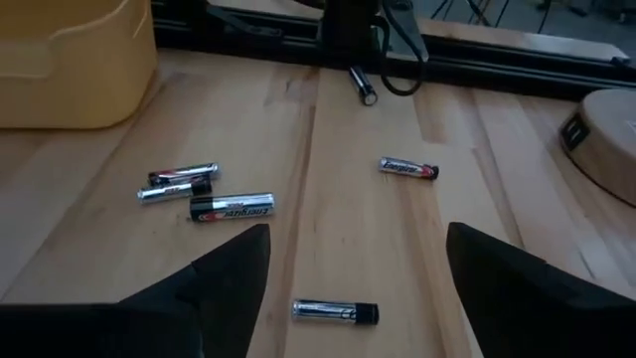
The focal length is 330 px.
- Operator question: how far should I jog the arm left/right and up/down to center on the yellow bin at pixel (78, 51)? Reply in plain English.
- Shift it 15.3 cm to the left and 6.0 cm up.
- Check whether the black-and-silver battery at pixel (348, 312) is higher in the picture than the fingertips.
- No.
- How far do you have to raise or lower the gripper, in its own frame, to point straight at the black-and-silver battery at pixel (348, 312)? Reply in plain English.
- The up/down offset of the black-and-silver battery at pixel (348, 312) from the tool axis, in the gripper's frame, is 6.4 cm down.
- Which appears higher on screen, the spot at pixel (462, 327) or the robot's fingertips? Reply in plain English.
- In the photo, the robot's fingertips appear higher than the spot at pixel (462, 327).
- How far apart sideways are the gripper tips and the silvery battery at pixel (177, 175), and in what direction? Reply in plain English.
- Estimate: 10.3 cm to the left.
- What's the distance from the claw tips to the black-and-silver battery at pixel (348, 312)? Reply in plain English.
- 7.3 cm away.
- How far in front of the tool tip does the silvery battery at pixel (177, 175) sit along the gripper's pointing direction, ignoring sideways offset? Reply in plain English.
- 10.0 cm ahead.
